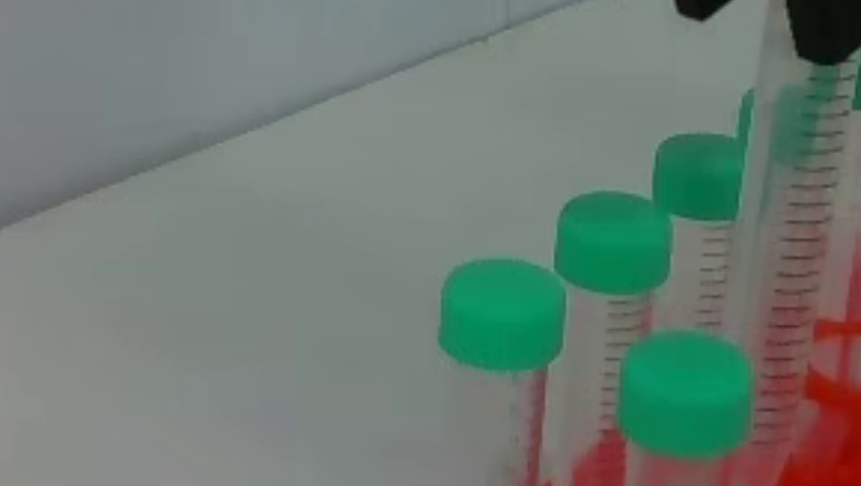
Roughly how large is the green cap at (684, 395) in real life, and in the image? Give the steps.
Actual span ≈ 2.0 cm
Endpoints: (621, 395), (752, 395)
Apparent span = 752 − 621 = 131 px
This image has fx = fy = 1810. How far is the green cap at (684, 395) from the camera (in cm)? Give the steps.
Depth = focal length × actual span ÷ apparent span = 1810 × 2.0 ÷ 131 = 27.6 cm
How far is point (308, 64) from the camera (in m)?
0.666
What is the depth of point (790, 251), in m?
0.340
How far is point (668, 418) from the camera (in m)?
0.277
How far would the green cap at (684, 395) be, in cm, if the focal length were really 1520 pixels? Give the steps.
Depth = focal length × actual span ÷ apparent span = 1520 × 2.0 ÷ 131 = 23.2 cm
